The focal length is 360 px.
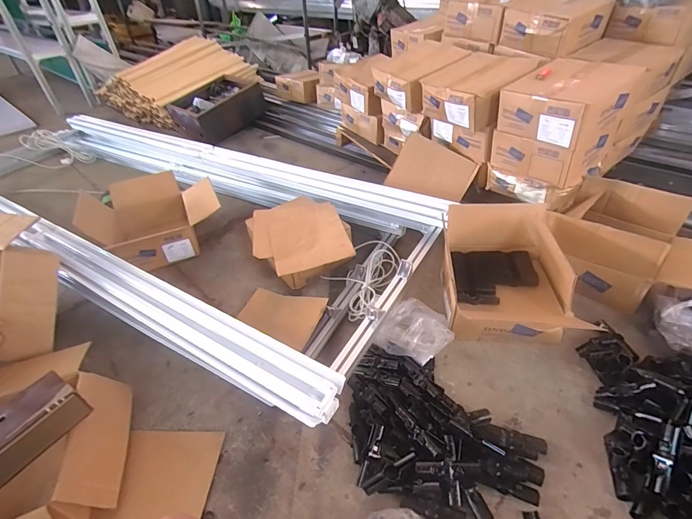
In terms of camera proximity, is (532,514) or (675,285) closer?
(532,514)

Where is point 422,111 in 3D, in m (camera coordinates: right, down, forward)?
(0.309, -0.595, 1.465)

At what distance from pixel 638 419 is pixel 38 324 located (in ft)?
5.46

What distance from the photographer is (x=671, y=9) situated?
1.38 m

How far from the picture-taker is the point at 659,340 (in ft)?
3.32

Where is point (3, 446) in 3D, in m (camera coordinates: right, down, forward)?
(-0.710, 0.387, 0.756)

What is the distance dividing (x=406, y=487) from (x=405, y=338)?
1.122 ft

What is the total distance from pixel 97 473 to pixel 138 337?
476 millimetres

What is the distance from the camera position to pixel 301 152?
219.1 centimetres

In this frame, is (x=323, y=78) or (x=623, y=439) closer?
(x=623, y=439)

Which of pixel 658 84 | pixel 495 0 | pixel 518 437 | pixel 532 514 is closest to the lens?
pixel 532 514

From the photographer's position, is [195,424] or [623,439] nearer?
[623,439]

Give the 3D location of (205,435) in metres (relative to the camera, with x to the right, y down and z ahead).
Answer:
(-0.361, 0.450, 0.933)

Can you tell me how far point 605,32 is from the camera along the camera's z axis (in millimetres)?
1550

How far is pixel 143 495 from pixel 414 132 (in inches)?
56.84

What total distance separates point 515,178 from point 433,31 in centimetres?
98.6

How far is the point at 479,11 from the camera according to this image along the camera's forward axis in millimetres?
1575

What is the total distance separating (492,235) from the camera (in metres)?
1.18

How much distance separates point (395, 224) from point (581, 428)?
825 mm

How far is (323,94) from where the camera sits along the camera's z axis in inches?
95.02

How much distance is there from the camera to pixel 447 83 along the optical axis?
1320mm

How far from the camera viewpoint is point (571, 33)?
1400mm

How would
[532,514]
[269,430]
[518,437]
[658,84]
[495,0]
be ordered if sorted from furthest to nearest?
[495,0] > [658,84] > [269,430] > [518,437] > [532,514]
